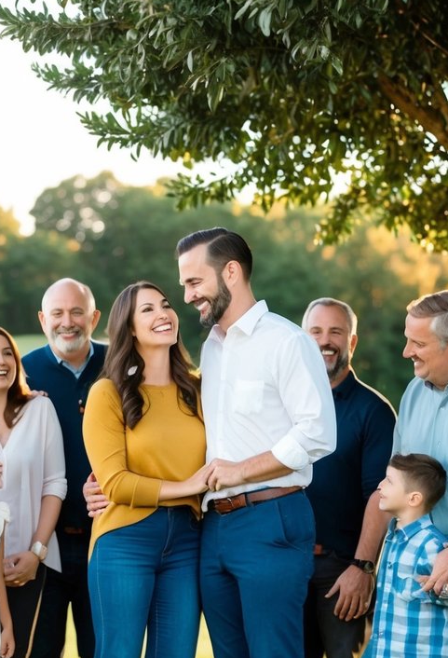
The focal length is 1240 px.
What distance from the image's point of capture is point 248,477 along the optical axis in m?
5.33

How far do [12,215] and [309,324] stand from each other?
59.8 m

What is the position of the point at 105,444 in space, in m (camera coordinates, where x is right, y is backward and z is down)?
(-0.53, -5.48, 0.51)

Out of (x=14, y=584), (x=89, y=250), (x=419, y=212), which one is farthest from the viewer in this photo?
(x=89, y=250)

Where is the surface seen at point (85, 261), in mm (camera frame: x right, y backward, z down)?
(-7040, -62609, -3422)

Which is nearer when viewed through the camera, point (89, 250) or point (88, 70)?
point (88, 70)

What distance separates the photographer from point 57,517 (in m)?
6.68

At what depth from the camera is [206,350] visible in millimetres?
5774

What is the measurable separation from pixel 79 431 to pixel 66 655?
9.09 meters

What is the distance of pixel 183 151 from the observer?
26.4ft

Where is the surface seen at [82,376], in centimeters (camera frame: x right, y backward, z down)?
(-81, -702, 27)

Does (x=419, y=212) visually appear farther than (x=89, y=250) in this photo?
No

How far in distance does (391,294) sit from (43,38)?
63750 millimetres

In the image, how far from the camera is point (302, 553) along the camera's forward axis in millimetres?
5508

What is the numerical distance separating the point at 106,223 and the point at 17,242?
4.82 meters

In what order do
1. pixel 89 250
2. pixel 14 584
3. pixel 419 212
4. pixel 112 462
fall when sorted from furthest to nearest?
pixel 89 250 > pixel 419 212 > pixel 14 584 > pixel 112 462

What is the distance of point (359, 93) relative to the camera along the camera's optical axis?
7.52 metres

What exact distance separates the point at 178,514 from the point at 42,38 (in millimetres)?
2872

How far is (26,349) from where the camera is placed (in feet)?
185

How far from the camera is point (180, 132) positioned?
7.62 meters

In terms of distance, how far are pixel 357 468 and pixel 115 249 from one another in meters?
56.7

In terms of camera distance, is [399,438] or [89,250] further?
[89,250]

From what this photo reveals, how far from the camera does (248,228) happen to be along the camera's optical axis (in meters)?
67.2
